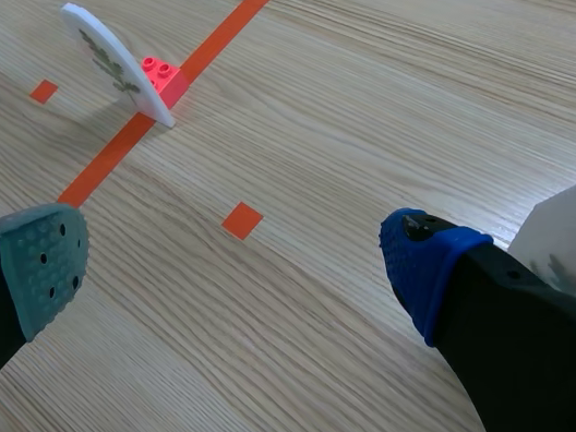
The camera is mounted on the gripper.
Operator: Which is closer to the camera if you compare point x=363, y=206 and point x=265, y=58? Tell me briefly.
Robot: Point x=363, y=206 is in front.
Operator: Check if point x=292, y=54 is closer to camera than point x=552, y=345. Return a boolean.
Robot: false
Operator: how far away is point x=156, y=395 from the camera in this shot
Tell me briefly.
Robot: Depth: 23.4 cm.
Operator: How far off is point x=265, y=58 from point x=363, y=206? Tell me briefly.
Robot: approx 14.7 cm
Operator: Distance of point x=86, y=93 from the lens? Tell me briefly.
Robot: Roughly 34.1 cm.
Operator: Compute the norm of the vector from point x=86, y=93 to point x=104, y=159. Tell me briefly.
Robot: Best guess: 7.3 cm.
